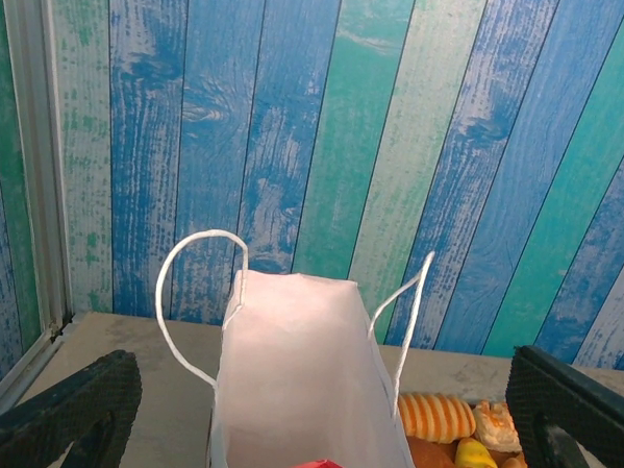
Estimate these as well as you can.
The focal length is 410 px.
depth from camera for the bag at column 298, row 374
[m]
0.426 m, roughly.

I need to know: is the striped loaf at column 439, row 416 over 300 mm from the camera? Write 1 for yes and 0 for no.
1

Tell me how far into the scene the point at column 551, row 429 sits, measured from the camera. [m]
It's 0.081 m away.

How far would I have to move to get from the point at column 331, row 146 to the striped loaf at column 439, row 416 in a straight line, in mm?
approx 401 mm

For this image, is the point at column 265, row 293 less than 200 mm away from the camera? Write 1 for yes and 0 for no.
0

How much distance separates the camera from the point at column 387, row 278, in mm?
Somewhere near 690 mm.

